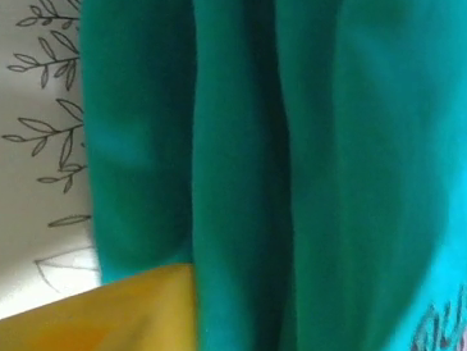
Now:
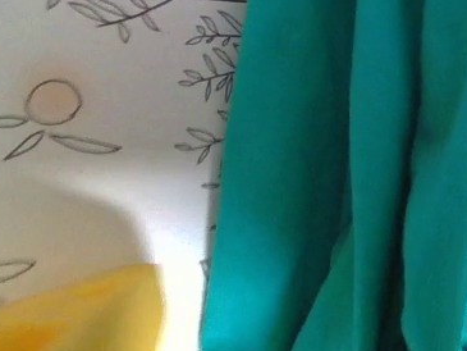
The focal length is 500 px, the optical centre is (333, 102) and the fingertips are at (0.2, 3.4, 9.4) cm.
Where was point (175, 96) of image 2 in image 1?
[3, 82]
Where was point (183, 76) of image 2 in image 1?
[13, 60]
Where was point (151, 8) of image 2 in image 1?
out of view
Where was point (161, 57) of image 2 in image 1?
out of view
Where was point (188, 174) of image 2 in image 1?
[21, 167]
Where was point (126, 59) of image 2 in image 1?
out of view
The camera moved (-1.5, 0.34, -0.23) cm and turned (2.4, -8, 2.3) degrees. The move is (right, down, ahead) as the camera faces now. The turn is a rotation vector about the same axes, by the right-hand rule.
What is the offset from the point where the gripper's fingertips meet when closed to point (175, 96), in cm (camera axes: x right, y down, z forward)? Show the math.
In image 1: (3, 82)
Lens distortion: small
With the camera's turn undone = (3, 82) rotated by (-2.4, 8, -2.3) degrees = (95, 115)
Parallax in x = 95 - 175 = -80 px
Pixels from centre = 95 - 333 = -238 px
Depth = (focal length · move right - pixels from centre · move ahead) / parallax = (500 · (-1.5) - (-238) · (-0.23)) / (-80) = (-750 - 54.74) / (-80) = -804.74 / (-80) = 10.1 cm
Right of the camera = (x - centre x) · depth / focal length = (175 - 333) · 10.1 / 500 = -3.2 cm
Down from the camera = (y - centre y) · depth / focal length = (96 - 102) · 10.1 / 500 = -0.1 cm
Offset = (right, down, depth) - fingertips = (-3.2, -0.1, 10.1) - (0.2, 3.4, 9.4) = (-3.4, -3.5, 0.7) cm
Would the fingertips close on that exact spot? no
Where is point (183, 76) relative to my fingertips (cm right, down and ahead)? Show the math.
In image 1: (13, 60)
Lens distortion: small
With the camera's turn undone = (13, 60) rotated by (-2.4, 8, -2.3) degrees = (104, 94)
Parallax in x = 104 - 183 = -79 px
Pixels from centre = 104 - 333 = -229 px
Depth = (focal length · move right - pixels from centre · move ahead) / parallax = (500 · (-1.5) - (-229) · (-0.23)) / (-79) = (-750 - 52.67) / (-79) = -802.67 / (-79) = 10.2 cm
Right of the camera = (x - centre x) · depth / focal length = (183 - 333) · 10.2 / 500 = -3.1 cm
Down from the camera = (y - centre y) · depth / focal length = (76 - 102) · 10.2 / 500 = -0.5 cm
Offset = (right, down, depth) - fingertips = (-3.1, -0.5, 10.2) - (0.2, 3.4, 9.4) = (-3.3, -3.9, 0.8) cm
Would the fingertips close on that exact spot? no
